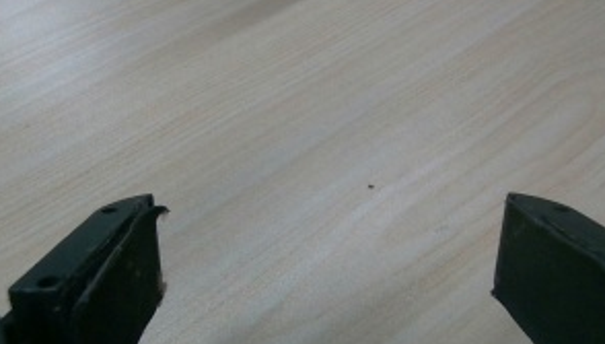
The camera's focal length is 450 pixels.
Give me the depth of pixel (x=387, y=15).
About 20.2 centimetres

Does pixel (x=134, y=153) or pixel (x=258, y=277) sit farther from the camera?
Pixel (x=134, y=153)

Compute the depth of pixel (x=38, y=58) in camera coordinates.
About 19.0 centimetres

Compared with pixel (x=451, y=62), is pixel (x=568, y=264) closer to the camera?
Yes

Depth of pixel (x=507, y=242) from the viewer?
About 9.1 centimetres

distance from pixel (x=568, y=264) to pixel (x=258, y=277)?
About 8.8 centimetres

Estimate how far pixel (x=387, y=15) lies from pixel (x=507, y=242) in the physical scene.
About 13.9 centimetres

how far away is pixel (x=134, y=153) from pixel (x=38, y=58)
About 7.2 centimetres

